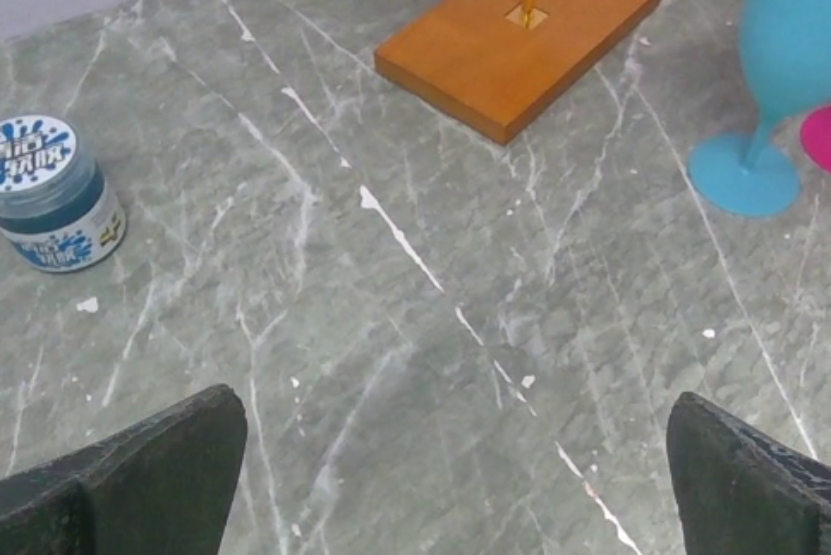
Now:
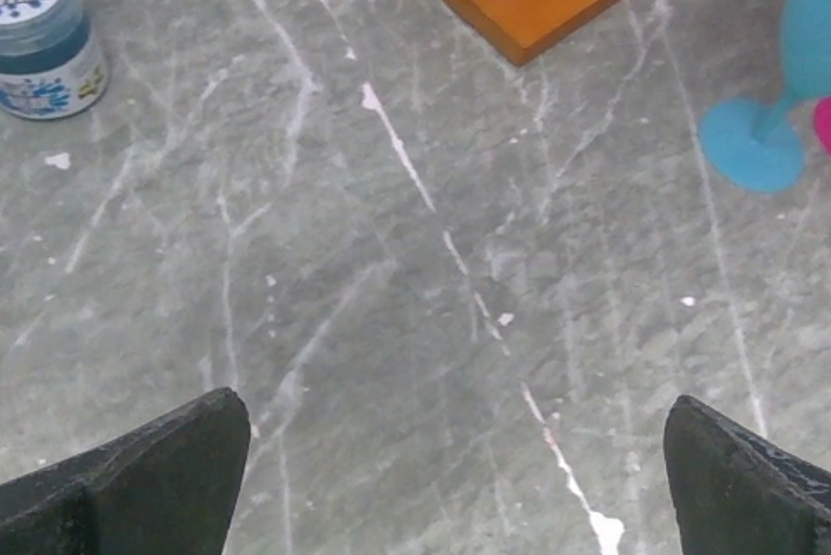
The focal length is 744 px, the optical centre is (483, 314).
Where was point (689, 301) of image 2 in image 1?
[709, 333]
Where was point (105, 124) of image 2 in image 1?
[127, 265]
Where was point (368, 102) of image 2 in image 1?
[366, 202]
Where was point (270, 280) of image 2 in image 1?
[294, 382]
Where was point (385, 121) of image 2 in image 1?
[384, 216]
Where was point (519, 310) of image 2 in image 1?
[540, 370]
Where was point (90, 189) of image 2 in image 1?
[118, 326]
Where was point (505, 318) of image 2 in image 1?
[527, 381]
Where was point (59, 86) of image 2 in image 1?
[81, 237]
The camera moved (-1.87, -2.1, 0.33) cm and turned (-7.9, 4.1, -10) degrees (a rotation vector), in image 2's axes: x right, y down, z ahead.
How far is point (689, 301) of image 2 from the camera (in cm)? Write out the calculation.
Match in image 1: (709, 333)
Lens distortion: small
Without the rotation = (709, 333) rotated by (7.9, -4.1, 10) degrees = (655, 265)
Disparity in y = 265 - 301 = -36 px
Pixels from centre = 265 - 314 = -49 px
Depth = (focal length * move down - pixels from centre * move ahead) / disparity = (744 * (-2.1) - (-49) * 0.33) / (-36) = (-1562.4 - (-16.17)) / (-36) = -1546.23 / (-36) = 43.0 cm
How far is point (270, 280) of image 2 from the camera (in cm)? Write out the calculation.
Match in image 1: (294, 382)
Lens distortion: small
Without the rotation = (294, 382) rotated by (7.9, -4.1, 10) degrees = (236, 241)
Disparity in y = 241 - 280 = -39 px
Pixels from centre = 241 - 314 = -73 px
Depth = (focal length * move down - pixels from centre * move ahead) / disparity = (744 * (-2.1) - (-73) * 0.33) / (-39) = (-1562.4 - (-24.09)) / (-39) = -1538.31 / (-39) = 39.4 cm
